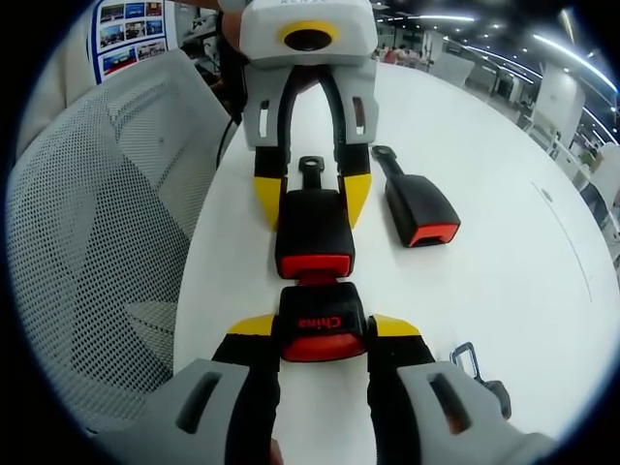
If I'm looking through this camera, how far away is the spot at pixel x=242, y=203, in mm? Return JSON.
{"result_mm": 190}
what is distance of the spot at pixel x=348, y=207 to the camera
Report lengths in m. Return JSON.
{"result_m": 0.154}
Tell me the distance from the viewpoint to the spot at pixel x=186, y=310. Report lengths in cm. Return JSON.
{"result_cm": 12.4}
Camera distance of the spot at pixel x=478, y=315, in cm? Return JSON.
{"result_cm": 11.9}
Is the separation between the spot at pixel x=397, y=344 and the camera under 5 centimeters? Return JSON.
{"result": false}
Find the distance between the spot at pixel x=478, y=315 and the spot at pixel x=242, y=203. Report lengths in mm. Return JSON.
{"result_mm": 237}
